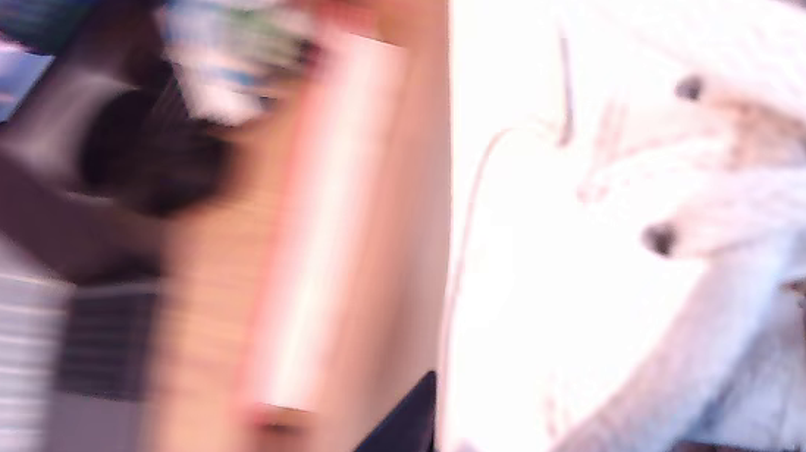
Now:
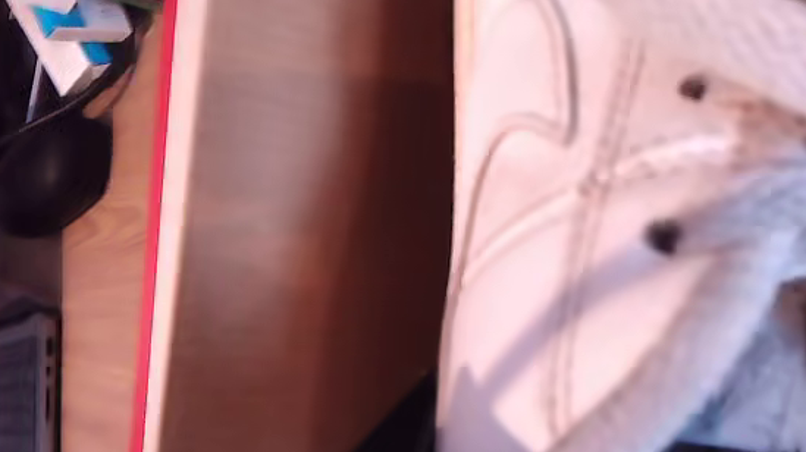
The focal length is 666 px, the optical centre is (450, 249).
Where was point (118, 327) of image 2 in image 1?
[221, 294]
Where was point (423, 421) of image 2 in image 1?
on the gripper
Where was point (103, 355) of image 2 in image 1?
[204, 313]
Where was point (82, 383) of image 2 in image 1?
[180, 331]
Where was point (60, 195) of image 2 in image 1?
[191, 191]
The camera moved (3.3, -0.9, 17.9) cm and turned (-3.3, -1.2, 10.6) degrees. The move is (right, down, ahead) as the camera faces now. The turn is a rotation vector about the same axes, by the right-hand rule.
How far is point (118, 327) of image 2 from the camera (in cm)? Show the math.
Match in image 1: (221, 294)
Lens distortion: small
Corrected for the turn = (221, 294) rotated by (3.3, 1.2, -10.6) degrees = (246, 295)
Shift in x = 246 - 118 = 128 px
Pixels from centre = 246 - 450 = -204 px
Depth = (focal length × move right - pixels from centre × move ahead) / shift = (666 × 3.3 - (-204) × 17.9) / 128 = (2197.8 - (-3651.6)) / 128 = 5849.4 / 128 = 45.7 cm
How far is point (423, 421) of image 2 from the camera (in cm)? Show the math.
Match in image 1: it moves with the camera, so can't triangulate
Depth ≈ 10.7 cm
